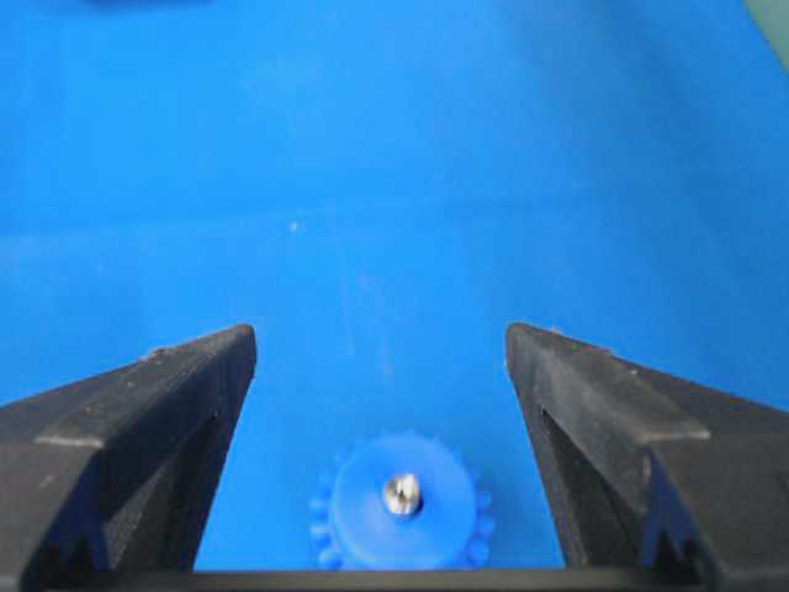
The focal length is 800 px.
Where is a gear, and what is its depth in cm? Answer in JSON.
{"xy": [401, 505], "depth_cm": 26.0}
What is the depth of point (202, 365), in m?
0.121
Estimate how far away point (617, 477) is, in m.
0.095
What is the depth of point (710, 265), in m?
0.375
